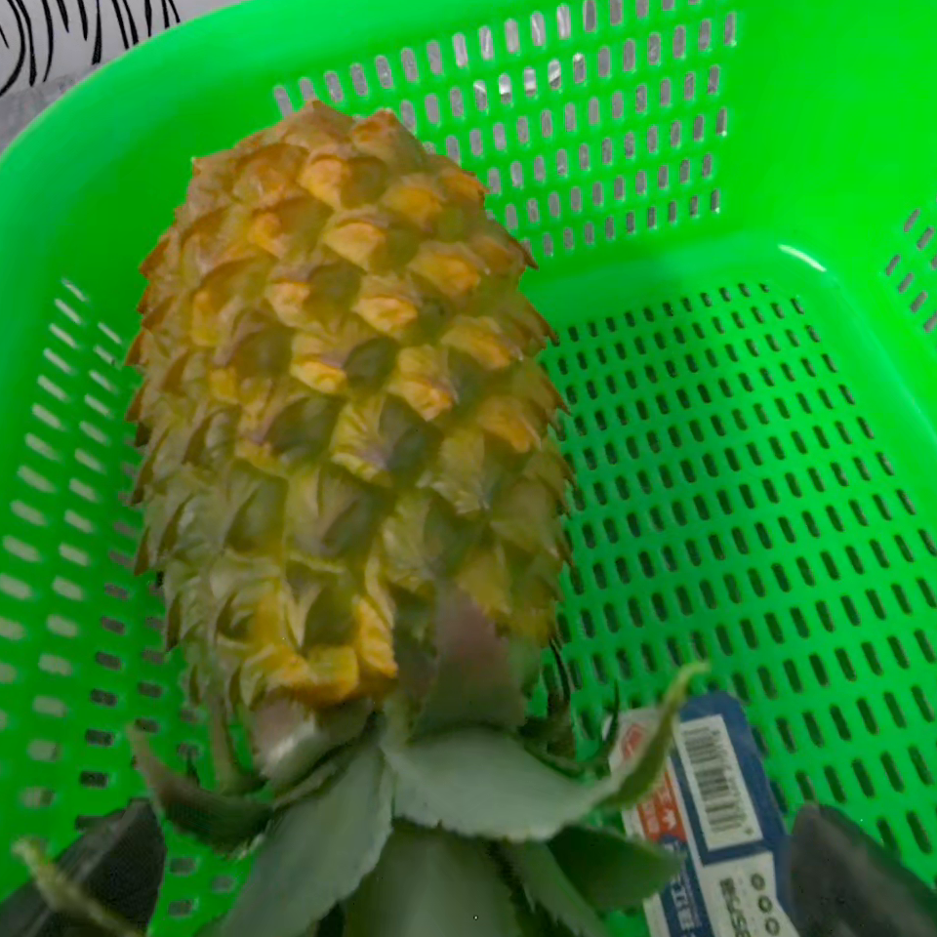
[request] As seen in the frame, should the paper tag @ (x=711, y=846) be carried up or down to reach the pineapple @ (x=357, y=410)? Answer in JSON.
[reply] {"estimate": "up"}
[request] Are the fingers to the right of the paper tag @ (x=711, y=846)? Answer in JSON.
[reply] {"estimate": false}
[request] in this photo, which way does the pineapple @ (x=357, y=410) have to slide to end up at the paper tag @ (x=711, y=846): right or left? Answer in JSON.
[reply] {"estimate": "right"}
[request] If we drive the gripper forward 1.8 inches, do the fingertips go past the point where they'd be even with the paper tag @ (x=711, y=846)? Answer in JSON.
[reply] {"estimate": true}
